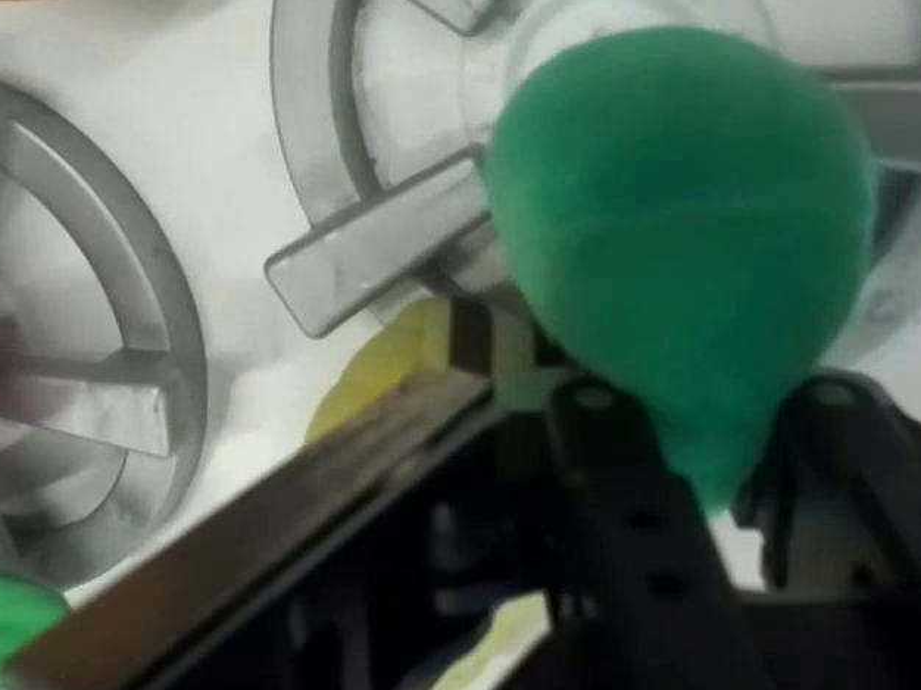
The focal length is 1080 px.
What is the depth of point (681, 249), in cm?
13.3
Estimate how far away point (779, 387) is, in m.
0.133
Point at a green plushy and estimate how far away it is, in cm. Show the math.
Pixel: (677, 159)
Opposite edges: (565, 346), (838, 98)
Size in pixels = √((838 - 565)² + (346 - 98)²) = 369 px
Real size ≈ 5.0 cm
Distance = focal length × real size / size in pixels = 1080 × 5.0 / 369 = 14.6 cm
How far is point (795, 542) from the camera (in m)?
0.129
